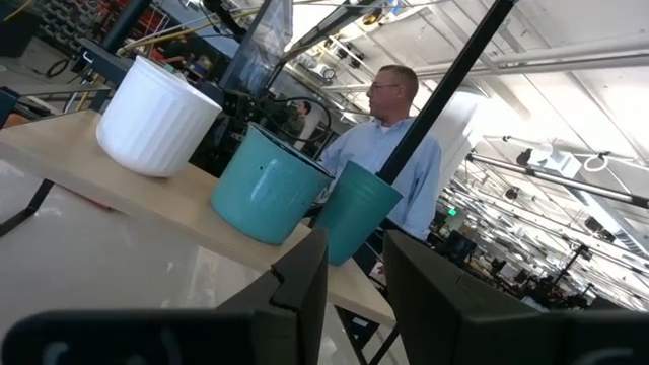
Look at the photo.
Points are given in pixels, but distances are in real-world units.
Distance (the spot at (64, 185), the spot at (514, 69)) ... 4.05 m.
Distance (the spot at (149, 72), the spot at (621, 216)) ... 5.68 m.
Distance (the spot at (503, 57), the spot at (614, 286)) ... 3.44 m.
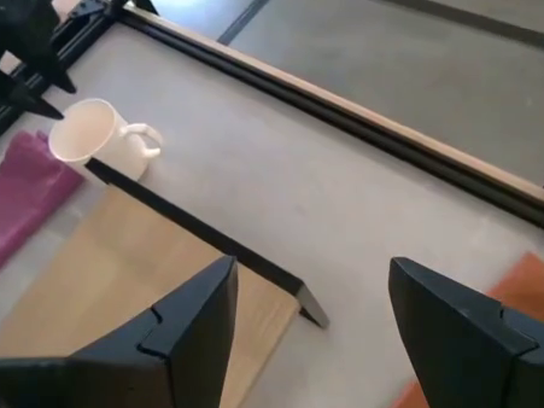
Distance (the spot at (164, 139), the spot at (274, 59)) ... 1.23 m.
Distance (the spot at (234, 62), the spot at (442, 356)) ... 0.52 m.
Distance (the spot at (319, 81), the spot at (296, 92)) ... 1.10 m.
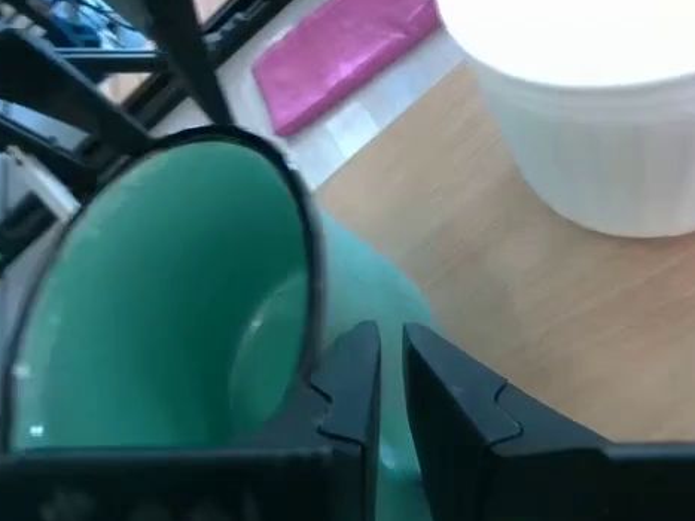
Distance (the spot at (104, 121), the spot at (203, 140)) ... 0.04 m.
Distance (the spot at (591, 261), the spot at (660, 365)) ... 0.04 m.
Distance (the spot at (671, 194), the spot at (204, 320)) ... 0.15 m.
